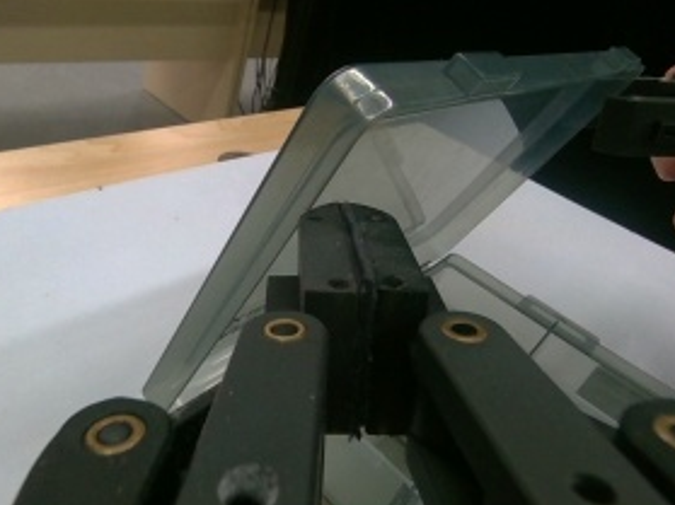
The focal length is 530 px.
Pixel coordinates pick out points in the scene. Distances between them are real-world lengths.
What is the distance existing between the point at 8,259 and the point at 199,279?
0.099 m

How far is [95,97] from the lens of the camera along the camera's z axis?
1.991 meters

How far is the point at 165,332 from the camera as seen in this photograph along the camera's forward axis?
250 mm

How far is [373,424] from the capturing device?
0.082 metres

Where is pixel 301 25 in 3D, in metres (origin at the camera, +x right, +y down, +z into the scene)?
(-0.099, -0.614, 1.399)

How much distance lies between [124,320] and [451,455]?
21.4cm

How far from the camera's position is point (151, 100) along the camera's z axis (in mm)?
2119

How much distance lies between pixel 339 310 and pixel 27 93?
7.337 ft

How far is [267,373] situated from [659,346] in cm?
38.0

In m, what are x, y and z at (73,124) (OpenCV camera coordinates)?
(-0.943, -0.459, 1.786)

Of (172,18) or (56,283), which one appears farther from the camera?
(172,18)

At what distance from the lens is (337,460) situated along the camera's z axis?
0.188m

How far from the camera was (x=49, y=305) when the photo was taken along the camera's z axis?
24.1cm

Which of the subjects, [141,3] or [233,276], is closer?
[233,276]

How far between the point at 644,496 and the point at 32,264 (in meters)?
0.280

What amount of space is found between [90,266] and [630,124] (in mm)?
262

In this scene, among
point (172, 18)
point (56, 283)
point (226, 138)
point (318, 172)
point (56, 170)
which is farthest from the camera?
point (172, 18)

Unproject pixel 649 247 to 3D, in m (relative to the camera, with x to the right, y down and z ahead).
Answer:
(0.276, -0.005, 0.493)

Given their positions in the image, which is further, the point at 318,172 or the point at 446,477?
the point at 318,172

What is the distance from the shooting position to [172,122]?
2.018 metres

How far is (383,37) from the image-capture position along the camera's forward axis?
1.236 metres

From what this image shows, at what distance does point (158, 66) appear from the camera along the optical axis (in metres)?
2.098

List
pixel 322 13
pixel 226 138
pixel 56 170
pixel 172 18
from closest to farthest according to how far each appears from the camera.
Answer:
pixel 56 170 < pixel 226 138 < pixel 322 13 < pixel 172 18
